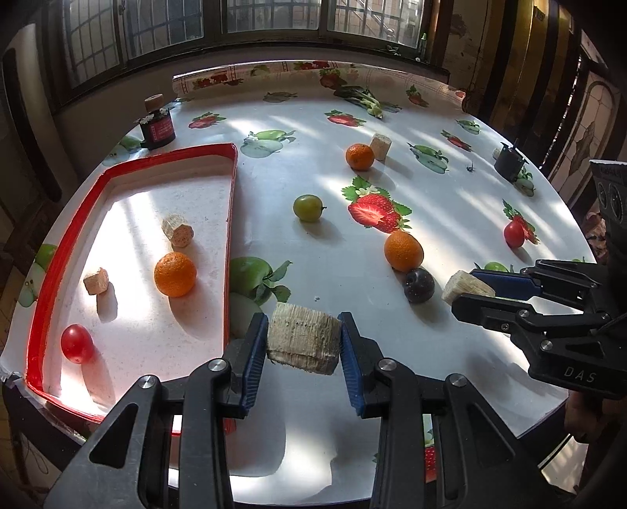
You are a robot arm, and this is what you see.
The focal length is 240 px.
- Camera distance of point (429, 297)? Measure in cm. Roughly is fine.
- 17 centimeters
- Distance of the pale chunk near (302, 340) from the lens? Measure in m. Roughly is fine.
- 0.10 meters
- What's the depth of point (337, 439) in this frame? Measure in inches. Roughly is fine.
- 5 inches
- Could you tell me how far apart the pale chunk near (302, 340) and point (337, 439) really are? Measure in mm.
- 87 millimeters
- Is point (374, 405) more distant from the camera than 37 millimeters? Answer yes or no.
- yes
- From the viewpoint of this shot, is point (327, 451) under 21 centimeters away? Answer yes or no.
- yes
